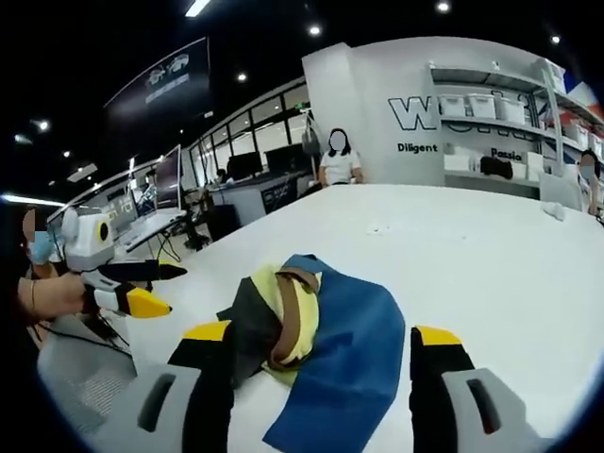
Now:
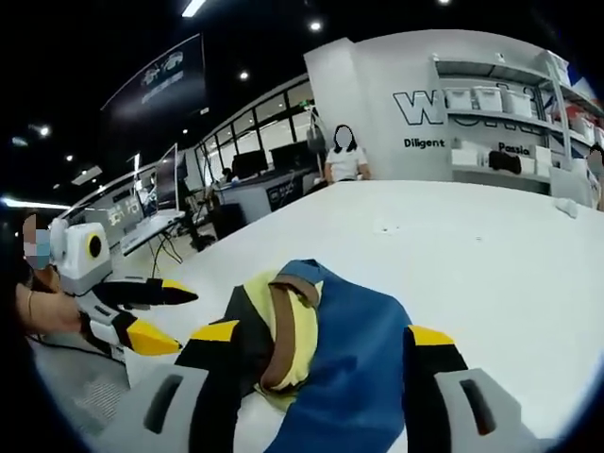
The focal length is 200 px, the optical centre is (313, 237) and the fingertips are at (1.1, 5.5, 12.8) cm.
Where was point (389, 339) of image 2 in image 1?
[380, 319]
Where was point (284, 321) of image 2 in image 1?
[290, 304]
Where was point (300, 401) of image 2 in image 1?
[306, 371]
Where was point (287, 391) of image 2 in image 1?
[293, 365]
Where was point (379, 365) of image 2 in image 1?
[373, 342]
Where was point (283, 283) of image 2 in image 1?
[288, 273]
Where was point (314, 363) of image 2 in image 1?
[317, 339]
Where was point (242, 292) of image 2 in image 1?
[249, 282]
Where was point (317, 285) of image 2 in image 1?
[317, 275]
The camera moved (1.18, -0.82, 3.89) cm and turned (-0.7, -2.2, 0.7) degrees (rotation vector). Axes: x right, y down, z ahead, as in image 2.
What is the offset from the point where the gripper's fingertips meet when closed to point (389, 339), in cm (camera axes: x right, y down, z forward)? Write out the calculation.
In image 1: (380, 319)
Lens distortion: too large to triangulate
Depth ≈ 17.4 cm
Right of the camera ≈ 7.7 cm
Down from the camera ≈ 10.4 cm
Offset = (right, down, depth) - fingertips = (7.7, 10.4, 17.4) - (1.1, 5.5, 12.8) = (6.6, 4.9, 4.6) cm
If I closed now, would that point be between the fingertips? no
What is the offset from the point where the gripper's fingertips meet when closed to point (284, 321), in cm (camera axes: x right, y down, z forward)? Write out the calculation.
In image 1: (290, 304)
Lens distortion: too large to triangulate
Depth ≈ 18.5 cm
Right of the camera ≈ -2.9 cm
Down from the camera ≈ 8.4 cm
Offset = (right, down, depth) - fingertips = (-2.9, 8.4, 18.5) - (1.1, 5.5, 12.8) = (-4.0, 2.9, 5.7) cm
If I closed now, would that point be between the fingertips? no
